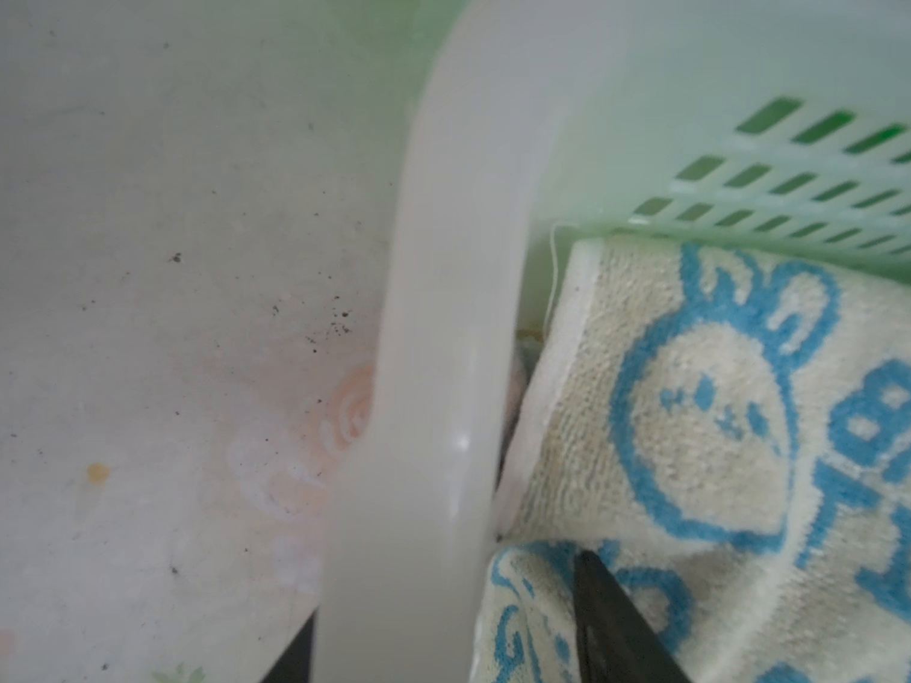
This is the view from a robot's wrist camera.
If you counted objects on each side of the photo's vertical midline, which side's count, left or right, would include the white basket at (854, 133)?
right
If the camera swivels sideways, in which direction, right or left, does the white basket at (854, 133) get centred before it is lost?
right
